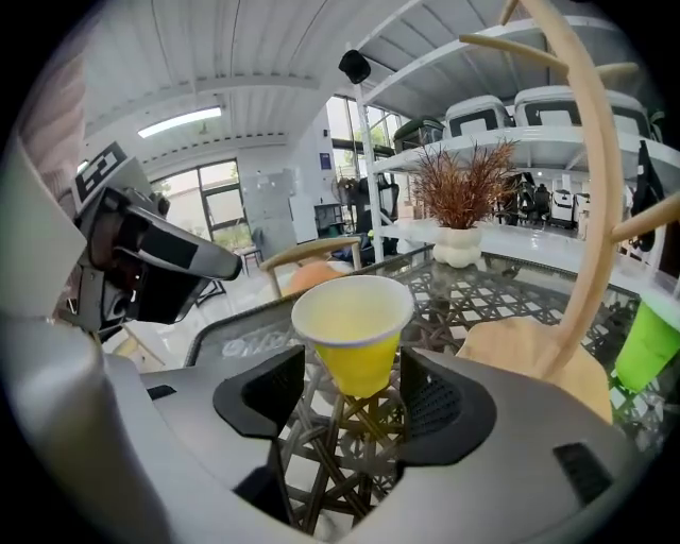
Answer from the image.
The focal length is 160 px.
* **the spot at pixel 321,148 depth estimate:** 3419 millimeters
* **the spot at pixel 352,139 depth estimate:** 3855 millimeters
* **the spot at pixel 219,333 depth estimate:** 197 millimeters
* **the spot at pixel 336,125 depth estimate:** 3491 millimeters
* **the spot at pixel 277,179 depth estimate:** 3010 millimeters
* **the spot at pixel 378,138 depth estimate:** 4275 millimeters
